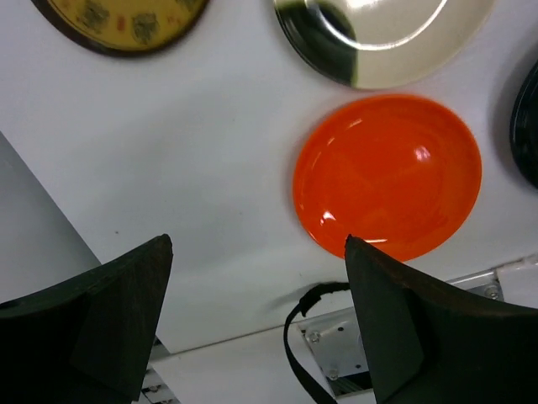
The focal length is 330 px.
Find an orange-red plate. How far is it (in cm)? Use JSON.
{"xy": [389, 170], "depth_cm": 27.7}
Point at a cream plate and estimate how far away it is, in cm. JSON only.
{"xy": [366, 44], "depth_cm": 23.9}
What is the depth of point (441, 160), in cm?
26.8
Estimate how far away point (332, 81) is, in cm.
25.6
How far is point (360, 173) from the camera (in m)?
0.281
